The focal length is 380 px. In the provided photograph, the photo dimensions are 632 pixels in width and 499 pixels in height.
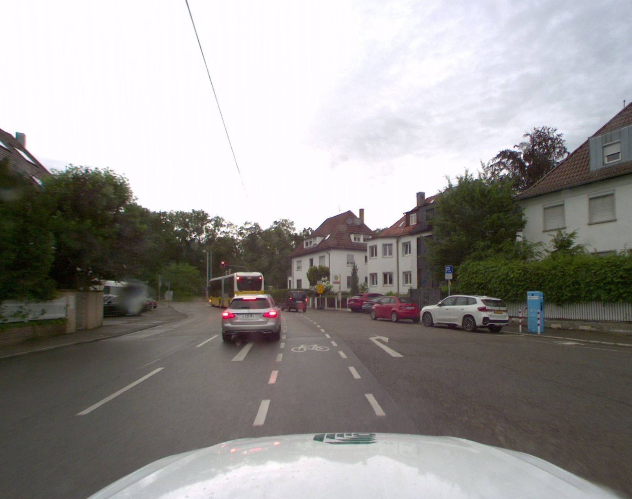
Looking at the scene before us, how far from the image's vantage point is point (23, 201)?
13.7m

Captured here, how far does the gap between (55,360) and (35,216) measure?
6.61m

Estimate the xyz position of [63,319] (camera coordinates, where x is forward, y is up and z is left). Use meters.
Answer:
(15.57, -2.79, 9.91)

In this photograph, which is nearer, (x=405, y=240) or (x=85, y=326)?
(x=85, y=326)

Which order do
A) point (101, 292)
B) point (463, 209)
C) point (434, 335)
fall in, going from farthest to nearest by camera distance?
point (463, 209), point (101, 292), point (434, 335)

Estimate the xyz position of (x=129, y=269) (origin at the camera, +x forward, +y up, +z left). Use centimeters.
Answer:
(1811, -97, 851)

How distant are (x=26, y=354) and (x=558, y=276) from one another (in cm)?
1992

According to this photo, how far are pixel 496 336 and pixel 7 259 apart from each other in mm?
15928

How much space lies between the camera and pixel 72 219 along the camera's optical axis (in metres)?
16.3

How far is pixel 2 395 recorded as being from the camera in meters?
5.70

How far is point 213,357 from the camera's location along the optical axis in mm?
8351

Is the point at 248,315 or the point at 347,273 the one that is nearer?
the point at 248,315

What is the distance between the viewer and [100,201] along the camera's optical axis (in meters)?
17.3

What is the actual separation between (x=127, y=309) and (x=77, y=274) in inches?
409

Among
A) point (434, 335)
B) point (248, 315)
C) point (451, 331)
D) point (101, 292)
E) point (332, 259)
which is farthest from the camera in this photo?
point (332, 259)

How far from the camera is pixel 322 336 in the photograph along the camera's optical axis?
39.2 feet

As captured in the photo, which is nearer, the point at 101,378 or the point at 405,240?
the point at 101,378

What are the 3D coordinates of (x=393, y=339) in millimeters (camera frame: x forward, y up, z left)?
(10894, -2640, -2314)

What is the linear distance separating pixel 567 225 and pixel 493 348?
626 inches

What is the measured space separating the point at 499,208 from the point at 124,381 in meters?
23.0

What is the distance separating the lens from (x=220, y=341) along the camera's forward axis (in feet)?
35.9

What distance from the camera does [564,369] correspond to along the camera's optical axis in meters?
6.65

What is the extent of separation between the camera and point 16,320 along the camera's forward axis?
13582 millimetres
